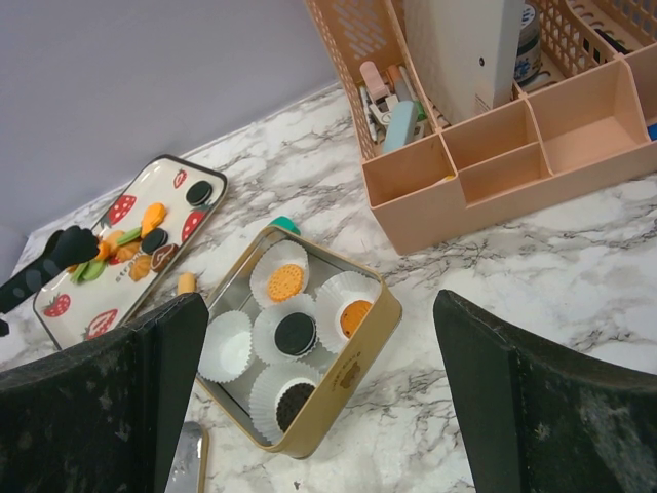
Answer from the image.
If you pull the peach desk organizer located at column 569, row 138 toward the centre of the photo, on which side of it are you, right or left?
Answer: Left
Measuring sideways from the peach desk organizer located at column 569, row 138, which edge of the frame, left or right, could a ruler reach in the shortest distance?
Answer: Right
